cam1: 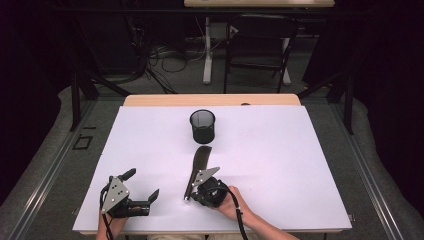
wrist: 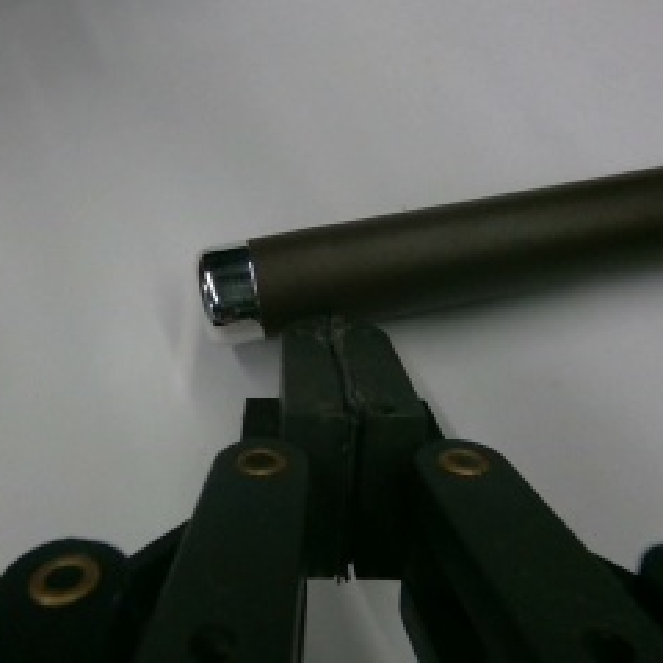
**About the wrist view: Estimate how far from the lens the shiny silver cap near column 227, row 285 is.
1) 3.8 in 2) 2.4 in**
1)

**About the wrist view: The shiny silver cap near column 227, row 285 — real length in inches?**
0.6 in

